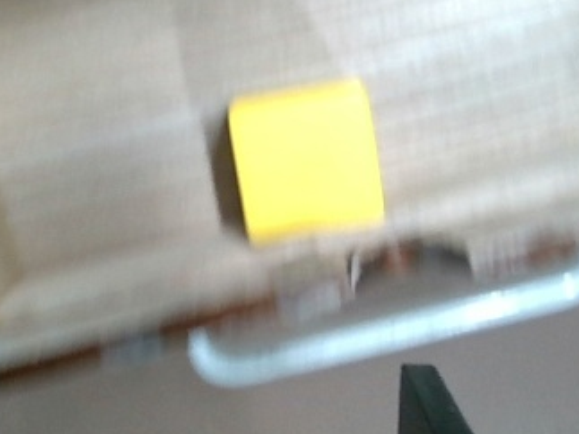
Input: Vertical direction only, in the image: which way is the handle from the yellow block @ (305, 153), up or down?
Output: down
Input: in this photo, which way does the yellow block @ (305, 153) have to slide to end up at the handle: right or left?
Output: right
Input: After the gripper moves 4.7 centimeters in its pointing direction, are the fingertips short of the point level with the yellow block @ (305, 153)? Return a boolean.
Output: True
